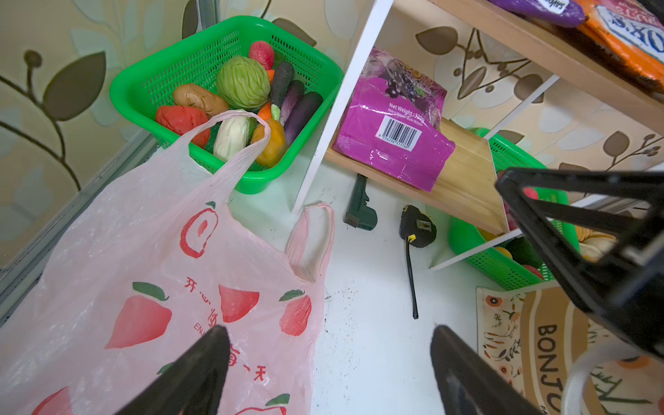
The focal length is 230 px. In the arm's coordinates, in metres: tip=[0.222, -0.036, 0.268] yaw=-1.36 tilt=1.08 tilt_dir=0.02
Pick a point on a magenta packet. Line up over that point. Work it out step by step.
Magenta packet: pixel (390, 137)
Where the gripper would land: (270, 360)
Gap right in the image: about 0.087 m
Gap up in the image: about 0.193 m
Image right, in the arm's axes = (cos(yaw), sin(yaw)) = (cos(-1.36), sin(-1.36)) = (0.209, -0.978)
Image up, in the arm's axes = (-sin(yaw), cos(yaw)) = (0.978, 0.209)
Move = gap right * image right + gap up * image up = 0.087 * (0.209, -0.978) + 0.193 * (0.978, 0.209) = (0.207, -0.045) m
Goal = tip + move = (0.222, -0.036) + (0.207, -0.045) = (0.429, -0.081) m
Distance to move = sqrt(0.207^2 + (-0.045)^2) = 0.212 m
Lined up to begin with (within 0.02 m)? 0.212 >= 0.02, so no
